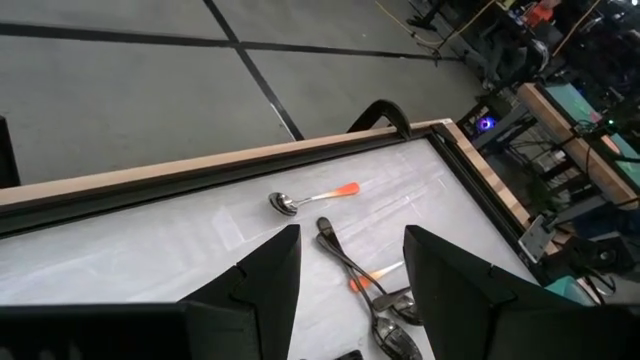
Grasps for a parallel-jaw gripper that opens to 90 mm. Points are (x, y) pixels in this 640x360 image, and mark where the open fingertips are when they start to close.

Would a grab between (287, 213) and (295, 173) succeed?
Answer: No

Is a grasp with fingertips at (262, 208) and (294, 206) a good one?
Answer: No

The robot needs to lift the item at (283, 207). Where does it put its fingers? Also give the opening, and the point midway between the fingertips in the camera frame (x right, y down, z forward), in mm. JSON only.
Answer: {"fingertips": [[274, 230], [281, 184]], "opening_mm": 68, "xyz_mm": [-55, 28, 397]}

